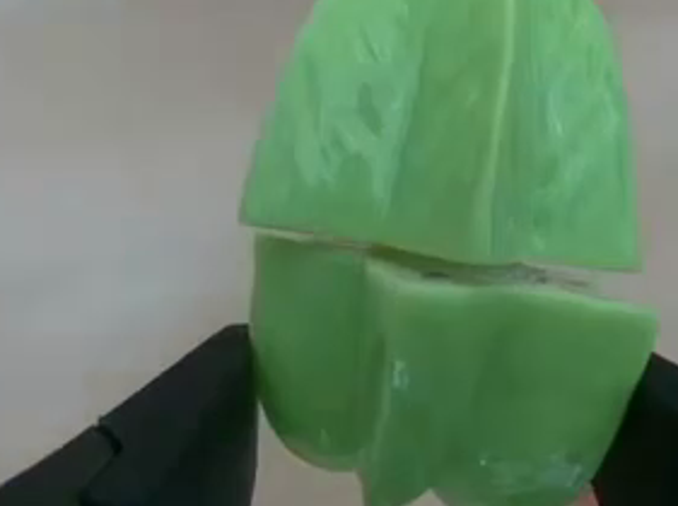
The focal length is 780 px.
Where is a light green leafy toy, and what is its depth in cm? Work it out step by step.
Position in the image: (440, 179)
Opposite edges: (257, 238), (633, 186)
Apparent span = sqrt((633 - 257)^2 + (238 - 186)^2) = 380 px
True span: about 4.5 cm
Depth = focal length * true span / apparent span = 780 * 4.5 / 380 = 9.2 cm
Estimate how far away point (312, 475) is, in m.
0.21
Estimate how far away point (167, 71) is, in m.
0.22
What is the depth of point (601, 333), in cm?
8.4
